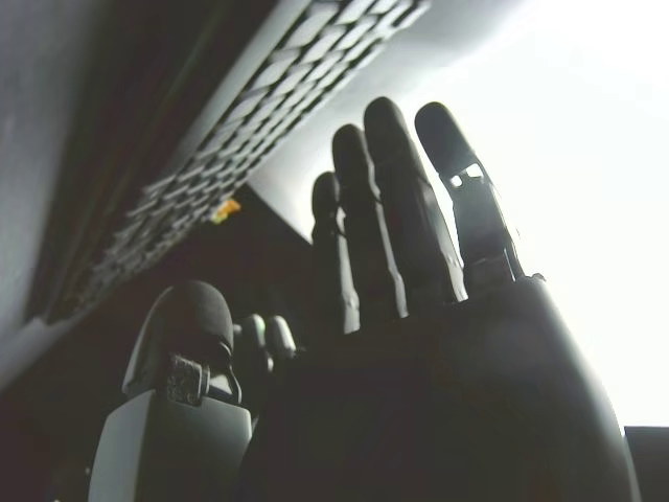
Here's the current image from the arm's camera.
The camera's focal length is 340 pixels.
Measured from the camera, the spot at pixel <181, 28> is 79 millimeters away.
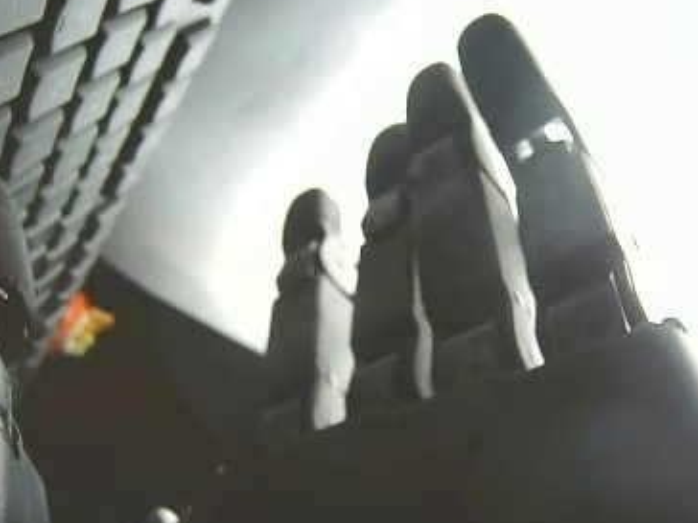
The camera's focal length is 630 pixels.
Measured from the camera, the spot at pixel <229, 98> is 409 millimeters away.
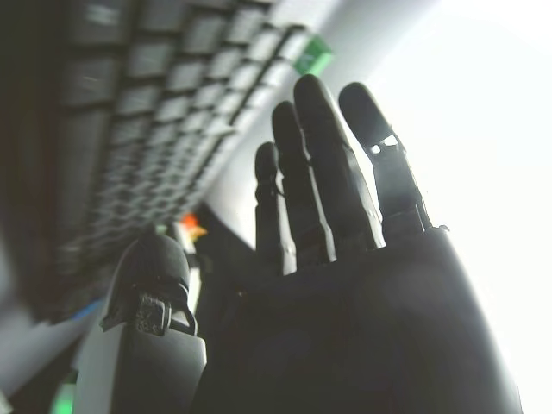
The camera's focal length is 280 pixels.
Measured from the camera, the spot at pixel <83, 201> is 141 millimeters away.
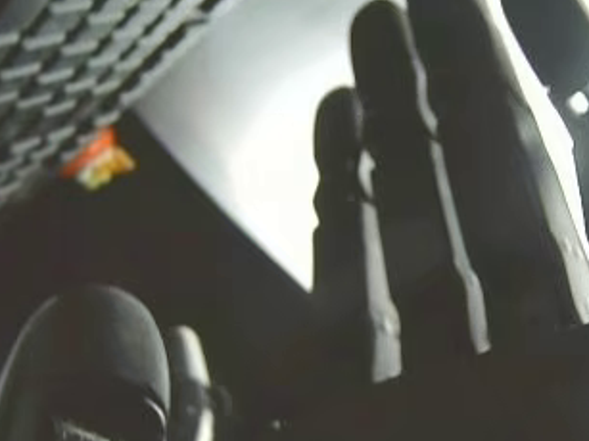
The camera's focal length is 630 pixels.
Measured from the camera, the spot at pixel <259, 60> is 490 millimeters away.
